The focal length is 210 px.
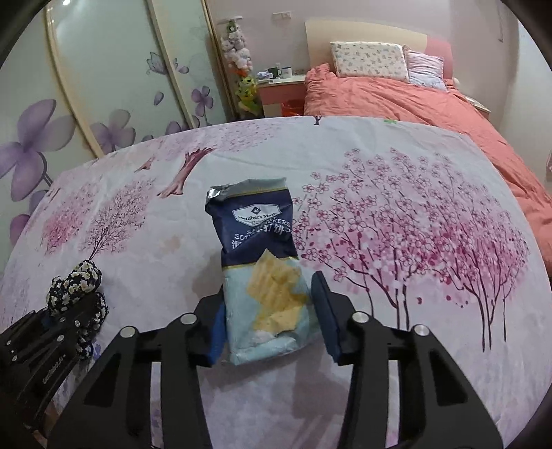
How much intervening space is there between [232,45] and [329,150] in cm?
191.9

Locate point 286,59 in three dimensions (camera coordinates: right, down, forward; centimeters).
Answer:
(9.7, -154.7, 154.0)

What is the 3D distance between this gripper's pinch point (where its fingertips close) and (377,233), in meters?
0.08

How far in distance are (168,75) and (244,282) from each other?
1.58m

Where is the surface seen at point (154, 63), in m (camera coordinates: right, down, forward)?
(-0.768, -1.023, 0.878)

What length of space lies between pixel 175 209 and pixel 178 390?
0.18m

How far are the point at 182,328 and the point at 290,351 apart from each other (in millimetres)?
51

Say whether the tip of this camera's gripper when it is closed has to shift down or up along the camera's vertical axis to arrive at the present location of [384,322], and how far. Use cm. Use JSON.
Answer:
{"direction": "down", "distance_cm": 2.0}

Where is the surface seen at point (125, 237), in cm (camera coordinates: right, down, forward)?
(-15.6, 1.3, 18.0)

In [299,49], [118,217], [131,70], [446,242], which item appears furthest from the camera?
[299,49]

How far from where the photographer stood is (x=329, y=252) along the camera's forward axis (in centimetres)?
14.0

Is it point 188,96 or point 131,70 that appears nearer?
point 131,70

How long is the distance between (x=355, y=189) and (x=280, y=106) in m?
1.75

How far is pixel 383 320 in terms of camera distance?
4.12 inches

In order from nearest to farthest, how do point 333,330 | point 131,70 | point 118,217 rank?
point 333,330
point 118,217
point 131,70

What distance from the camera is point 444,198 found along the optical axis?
0.496ft

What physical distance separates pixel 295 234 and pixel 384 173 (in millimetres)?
110

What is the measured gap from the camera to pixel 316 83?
120.5 centimetres

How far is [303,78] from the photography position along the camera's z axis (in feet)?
4.83

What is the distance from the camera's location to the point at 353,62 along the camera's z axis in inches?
49.47

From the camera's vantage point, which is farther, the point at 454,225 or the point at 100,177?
the point at 100,177

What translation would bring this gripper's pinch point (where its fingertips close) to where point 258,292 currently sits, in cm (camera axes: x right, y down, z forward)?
(-0.9, -0.5, -3.2)

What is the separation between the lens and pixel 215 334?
0.07m

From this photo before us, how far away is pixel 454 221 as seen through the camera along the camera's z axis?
134 millimetres

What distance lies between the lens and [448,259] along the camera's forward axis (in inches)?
4.59

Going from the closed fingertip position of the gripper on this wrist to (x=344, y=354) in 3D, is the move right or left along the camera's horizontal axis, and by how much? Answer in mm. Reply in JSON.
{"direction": "right", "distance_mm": 23}

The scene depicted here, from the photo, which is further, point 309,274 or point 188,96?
point 188,96
